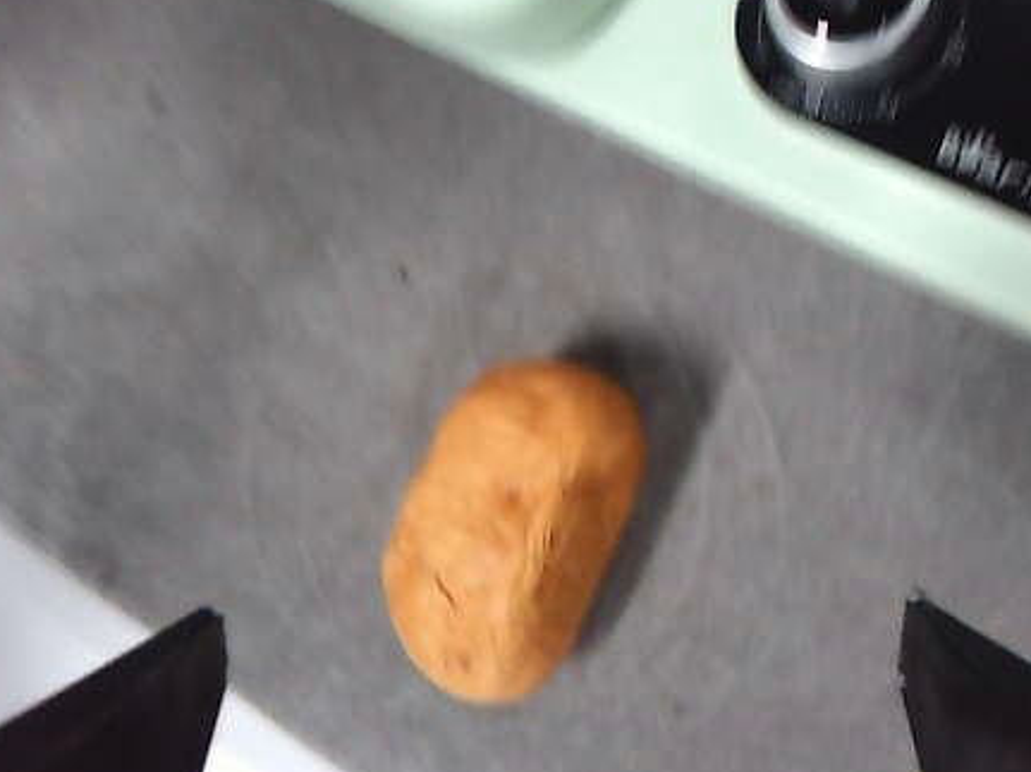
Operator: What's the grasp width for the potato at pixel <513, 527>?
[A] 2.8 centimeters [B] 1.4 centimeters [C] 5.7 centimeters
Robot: C
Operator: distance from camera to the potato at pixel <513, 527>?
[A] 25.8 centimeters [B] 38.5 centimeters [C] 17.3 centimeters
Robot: A
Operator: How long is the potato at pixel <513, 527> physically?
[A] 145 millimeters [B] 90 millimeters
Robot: B
